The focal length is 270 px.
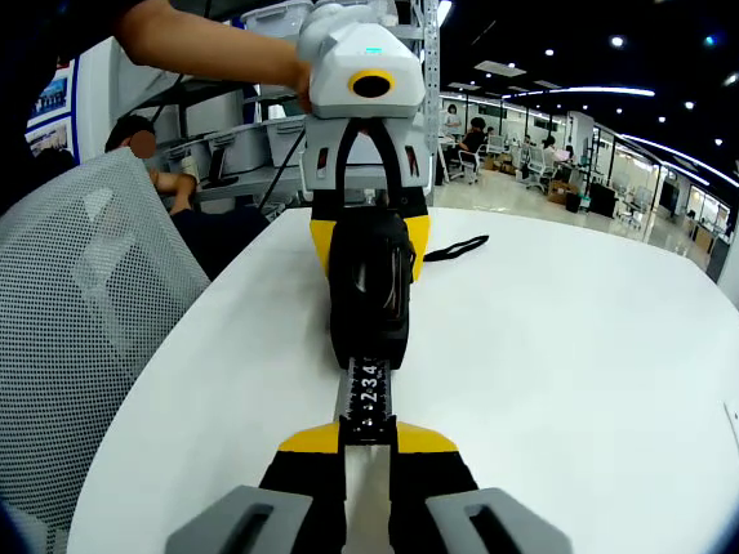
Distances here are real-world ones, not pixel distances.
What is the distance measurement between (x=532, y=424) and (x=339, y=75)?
0.756 feet

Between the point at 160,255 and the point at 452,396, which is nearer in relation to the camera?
the point at 452,396

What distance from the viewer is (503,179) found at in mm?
4438

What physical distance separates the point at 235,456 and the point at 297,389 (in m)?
0.06

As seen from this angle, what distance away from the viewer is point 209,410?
0.13 meters

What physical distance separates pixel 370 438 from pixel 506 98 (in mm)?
6789

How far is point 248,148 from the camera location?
107.0 centimetres

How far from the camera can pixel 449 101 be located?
4881mm

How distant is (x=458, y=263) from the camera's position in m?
0.28

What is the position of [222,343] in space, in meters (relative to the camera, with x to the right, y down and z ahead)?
(-0.113, 0.049, 0.183)

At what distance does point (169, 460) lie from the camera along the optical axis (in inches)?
3.82

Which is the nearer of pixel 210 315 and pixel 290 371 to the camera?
pixel 290 371

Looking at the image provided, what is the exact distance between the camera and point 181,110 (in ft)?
3.88

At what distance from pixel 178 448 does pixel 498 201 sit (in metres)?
3.82

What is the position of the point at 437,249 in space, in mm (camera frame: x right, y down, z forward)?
(79, -33, 310)

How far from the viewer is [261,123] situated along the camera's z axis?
101.4cm

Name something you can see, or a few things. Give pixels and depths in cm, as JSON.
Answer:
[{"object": "case", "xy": [373, 289], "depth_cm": 13.9}]

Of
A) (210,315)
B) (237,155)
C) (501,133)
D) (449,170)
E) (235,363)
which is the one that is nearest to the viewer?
(235,363)
